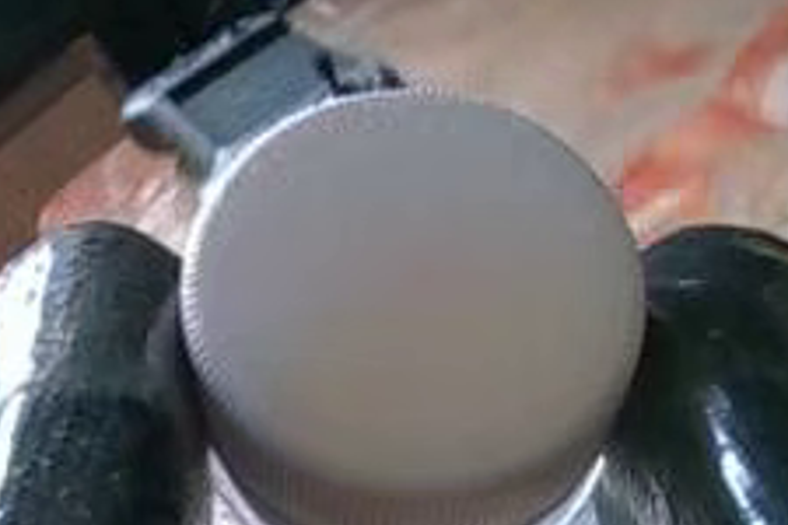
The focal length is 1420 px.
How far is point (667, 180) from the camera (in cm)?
43.0
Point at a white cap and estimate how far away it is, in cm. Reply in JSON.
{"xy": [408, 295], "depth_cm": 8.5}
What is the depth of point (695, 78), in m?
0.47
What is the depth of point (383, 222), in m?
0.09
